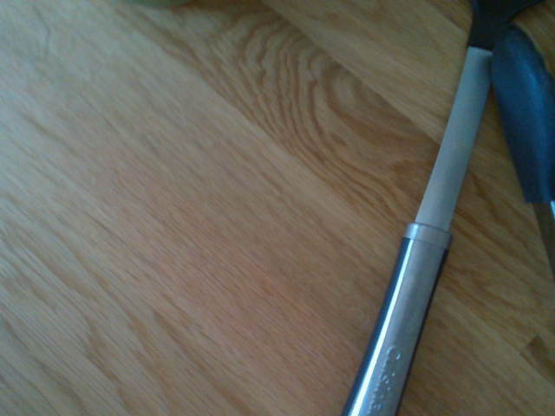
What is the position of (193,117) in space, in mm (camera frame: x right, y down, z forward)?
(-42, -42, 258)

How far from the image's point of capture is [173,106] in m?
0.259

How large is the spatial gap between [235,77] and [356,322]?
0.438 ft

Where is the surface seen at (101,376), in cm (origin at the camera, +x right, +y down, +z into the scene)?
(-8.6, 8.3, 25.6)

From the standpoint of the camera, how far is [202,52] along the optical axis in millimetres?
260

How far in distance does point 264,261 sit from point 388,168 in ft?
0.249

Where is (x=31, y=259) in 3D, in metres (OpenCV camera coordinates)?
(-0.120, 0.027, 0.257)

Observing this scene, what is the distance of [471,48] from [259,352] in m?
0.177

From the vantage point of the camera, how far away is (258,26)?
26.0 cm

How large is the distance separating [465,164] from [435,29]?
0.069 meters

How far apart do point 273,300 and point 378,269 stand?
53mm

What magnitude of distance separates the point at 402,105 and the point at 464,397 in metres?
0.143

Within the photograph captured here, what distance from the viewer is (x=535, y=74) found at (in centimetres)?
21.7

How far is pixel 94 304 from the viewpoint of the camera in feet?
0.842

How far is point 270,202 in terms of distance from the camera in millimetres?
257

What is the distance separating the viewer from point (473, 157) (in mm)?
256

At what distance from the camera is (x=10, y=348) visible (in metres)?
0.256

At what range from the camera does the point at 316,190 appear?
0.256 meters
